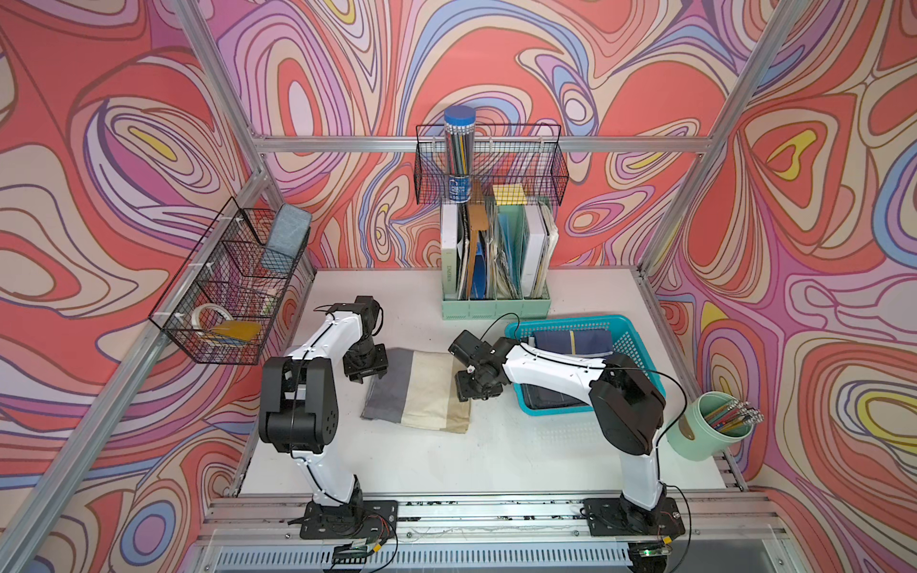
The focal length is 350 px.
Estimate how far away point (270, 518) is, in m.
0.77
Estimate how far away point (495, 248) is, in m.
0.95
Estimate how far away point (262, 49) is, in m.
0.76
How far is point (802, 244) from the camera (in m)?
0.68
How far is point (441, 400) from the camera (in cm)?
90.5
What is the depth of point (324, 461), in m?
0.53
